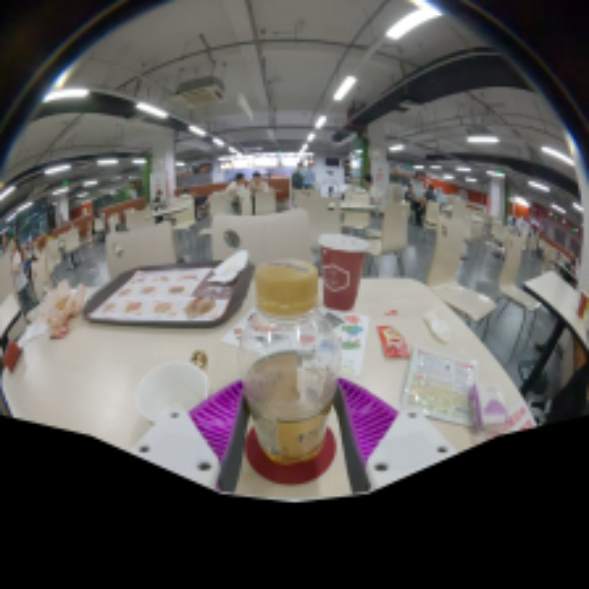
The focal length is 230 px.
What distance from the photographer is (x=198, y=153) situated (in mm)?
6315

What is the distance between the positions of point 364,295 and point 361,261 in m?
0.121

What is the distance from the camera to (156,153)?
16.172 ft

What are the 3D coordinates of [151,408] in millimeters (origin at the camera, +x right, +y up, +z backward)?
(-142, -114, -170)

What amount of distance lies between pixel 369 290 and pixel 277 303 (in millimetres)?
431

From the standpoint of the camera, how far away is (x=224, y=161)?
6.538m

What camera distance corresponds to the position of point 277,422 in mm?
113

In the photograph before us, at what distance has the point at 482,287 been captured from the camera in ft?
7.019

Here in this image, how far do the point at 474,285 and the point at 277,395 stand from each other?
3.063 metres

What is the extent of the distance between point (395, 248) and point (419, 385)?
68.26 inches

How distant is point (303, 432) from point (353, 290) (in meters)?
0.304

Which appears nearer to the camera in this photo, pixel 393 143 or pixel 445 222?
pixel 445 222

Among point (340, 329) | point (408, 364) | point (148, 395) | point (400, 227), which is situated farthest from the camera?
point (400, 227)

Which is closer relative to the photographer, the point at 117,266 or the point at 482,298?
the point at 117,266

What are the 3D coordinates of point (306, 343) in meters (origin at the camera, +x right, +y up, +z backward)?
(0.005, -0.022, -0.099)

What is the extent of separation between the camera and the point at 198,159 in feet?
21.066

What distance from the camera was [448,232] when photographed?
1.080 m

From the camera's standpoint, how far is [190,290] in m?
0.473

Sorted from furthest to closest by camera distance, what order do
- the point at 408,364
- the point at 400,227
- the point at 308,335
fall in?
the point at 400,227, the point at 408,364, the point at 308,335

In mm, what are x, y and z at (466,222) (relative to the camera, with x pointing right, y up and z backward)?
(2370, 986, -2399)

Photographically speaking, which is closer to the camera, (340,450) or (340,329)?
(340,450)

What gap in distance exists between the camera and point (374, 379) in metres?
0.269

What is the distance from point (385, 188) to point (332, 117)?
271.2cm
